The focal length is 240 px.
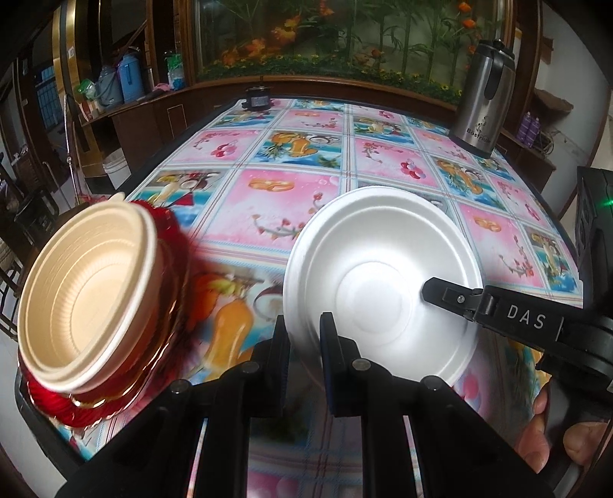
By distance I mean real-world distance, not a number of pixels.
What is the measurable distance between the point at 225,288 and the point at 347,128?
38.0cm

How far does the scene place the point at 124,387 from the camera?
8.9cm

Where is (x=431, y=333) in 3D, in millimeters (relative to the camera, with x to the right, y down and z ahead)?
(88, 50, 141)

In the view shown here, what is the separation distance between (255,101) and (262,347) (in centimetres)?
53.7

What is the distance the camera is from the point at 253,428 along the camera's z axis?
0.112 meters

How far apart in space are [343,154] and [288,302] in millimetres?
282

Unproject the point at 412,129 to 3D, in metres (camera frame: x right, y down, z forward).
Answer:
(0.245, -0.296, 0.438)

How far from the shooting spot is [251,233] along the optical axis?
0.214 m

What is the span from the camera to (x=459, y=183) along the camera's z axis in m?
0.303

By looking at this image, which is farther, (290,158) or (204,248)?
(290,158)

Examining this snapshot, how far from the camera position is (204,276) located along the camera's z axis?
0.599 ft

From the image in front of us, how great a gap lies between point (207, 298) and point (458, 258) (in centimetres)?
18.5

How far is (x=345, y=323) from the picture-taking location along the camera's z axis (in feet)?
0.481

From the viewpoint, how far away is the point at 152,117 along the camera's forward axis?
0.977 metres

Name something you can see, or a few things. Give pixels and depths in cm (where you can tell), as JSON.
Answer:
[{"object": "steel kettle", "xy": [484, 103]}, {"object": "cream bowl", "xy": [88, 291]}, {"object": "flowered tablecloth", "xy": [291, 191], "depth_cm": 25.6}, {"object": "red plate", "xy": [168, 325], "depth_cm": 12.4}, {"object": "white foam plate", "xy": [379, 283], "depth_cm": 15.7}]

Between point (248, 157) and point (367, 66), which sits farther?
point (367, 66)

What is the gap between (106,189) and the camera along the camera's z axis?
1418 millimetres

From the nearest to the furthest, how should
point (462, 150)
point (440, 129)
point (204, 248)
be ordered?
point (204, 248) < point (462, 150) < point (440, 129)
